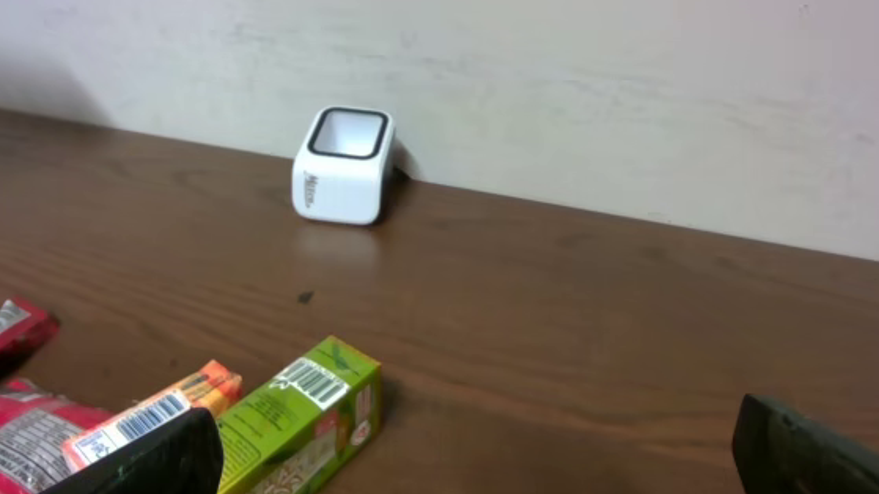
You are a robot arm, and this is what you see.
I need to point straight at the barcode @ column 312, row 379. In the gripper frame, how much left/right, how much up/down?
left 77 millimetres; down 86 millimetres
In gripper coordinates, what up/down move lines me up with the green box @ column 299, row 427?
down 90 millimetres
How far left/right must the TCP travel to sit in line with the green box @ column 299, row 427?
left 75 millimetres
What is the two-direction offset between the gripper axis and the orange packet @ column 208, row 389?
left 124 millimetres; down 85 millimetres
